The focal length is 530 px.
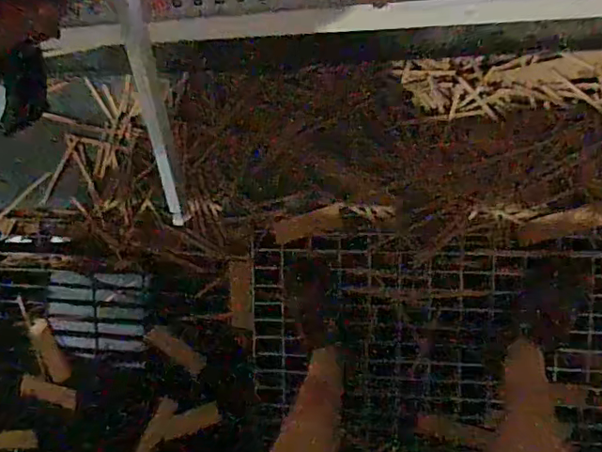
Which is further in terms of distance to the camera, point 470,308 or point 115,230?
point 115,230

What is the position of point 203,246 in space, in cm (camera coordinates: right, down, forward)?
(-19.4, 4.1, 105.6)

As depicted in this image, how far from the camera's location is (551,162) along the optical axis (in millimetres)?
921

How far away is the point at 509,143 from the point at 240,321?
61.0 centimetres

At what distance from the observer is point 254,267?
1044 millimetres

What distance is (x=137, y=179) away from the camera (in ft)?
3.483

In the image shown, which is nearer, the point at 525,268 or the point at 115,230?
the point at 525,268

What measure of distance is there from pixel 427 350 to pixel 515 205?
30.8cm

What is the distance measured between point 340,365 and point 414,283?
21.3cm

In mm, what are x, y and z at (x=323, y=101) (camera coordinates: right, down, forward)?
(42, -229, 978)

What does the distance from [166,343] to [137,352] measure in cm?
10.7

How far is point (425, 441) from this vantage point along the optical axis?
3.175ft

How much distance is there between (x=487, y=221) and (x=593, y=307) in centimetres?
24.2

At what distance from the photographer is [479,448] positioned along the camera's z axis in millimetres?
930

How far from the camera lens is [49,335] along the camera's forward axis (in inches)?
46.84

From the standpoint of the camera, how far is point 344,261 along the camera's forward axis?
102.2 centimetres

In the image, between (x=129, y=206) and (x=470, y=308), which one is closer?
(x=470, y=308)

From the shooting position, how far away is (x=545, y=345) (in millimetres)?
922

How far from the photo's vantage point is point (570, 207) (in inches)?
36.23

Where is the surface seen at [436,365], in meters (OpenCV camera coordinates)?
(0.250, 0.257, 0.975)

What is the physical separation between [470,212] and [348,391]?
40.6cm
